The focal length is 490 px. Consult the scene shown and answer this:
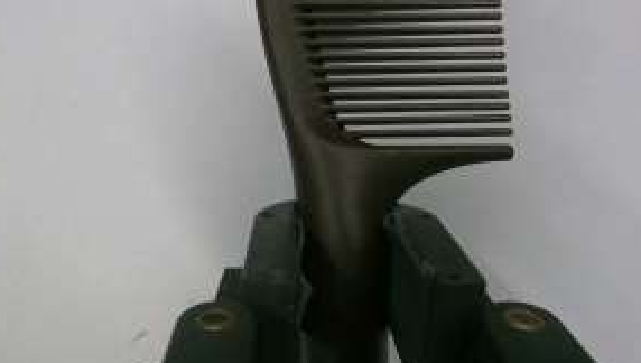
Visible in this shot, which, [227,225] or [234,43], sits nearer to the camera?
[227,225]

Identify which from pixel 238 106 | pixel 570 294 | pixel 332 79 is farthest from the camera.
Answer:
pixel 238 106

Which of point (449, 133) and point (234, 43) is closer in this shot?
point (449, 133)

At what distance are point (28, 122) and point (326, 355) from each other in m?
0.16

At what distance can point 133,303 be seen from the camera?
153 mm

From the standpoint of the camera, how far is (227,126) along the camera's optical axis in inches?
6.92

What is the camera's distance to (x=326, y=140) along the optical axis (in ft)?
0.25

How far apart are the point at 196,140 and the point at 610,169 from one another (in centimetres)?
14.1

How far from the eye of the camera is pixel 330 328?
7.8 cm

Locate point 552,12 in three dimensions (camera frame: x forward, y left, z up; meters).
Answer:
(0.189, -0.086, 0.063)

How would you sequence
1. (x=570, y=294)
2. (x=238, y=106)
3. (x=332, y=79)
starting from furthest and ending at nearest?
(x=238, y=106), (x=570, y=294), (x=332, y=79)

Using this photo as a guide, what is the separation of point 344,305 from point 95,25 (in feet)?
0.56

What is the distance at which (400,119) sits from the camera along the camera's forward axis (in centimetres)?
7.8

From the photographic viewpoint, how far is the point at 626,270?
153 mm

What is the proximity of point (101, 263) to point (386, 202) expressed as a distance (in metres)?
0.12

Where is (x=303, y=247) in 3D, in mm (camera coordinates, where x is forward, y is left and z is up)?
(79, 3, -11)

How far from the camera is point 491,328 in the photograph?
61mm

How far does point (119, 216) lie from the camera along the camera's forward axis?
164 millimetres

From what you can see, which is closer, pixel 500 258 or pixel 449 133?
pixel 449 133

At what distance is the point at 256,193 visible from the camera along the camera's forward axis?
0.545 ft

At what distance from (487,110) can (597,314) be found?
0.10 m

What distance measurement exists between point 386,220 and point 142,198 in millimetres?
114

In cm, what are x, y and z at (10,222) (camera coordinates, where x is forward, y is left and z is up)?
(16.5, 10.8, -1.4)
